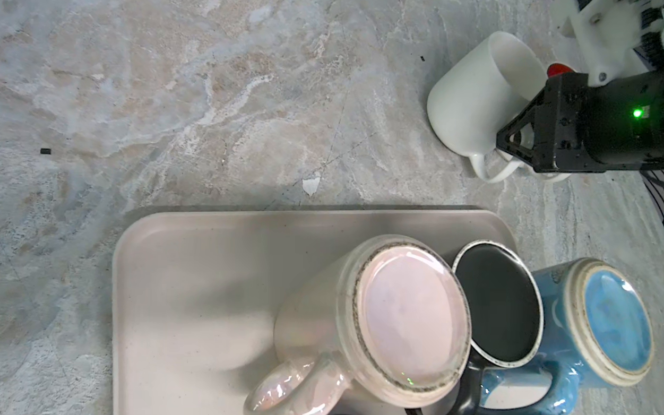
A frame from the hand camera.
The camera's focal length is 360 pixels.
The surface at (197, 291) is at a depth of 25 cm.
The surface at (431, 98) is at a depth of 44 cm.
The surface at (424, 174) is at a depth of 40 cm.
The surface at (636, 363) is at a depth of 24 cm.
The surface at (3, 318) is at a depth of 20 cm.
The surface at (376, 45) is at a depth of 45 cm.
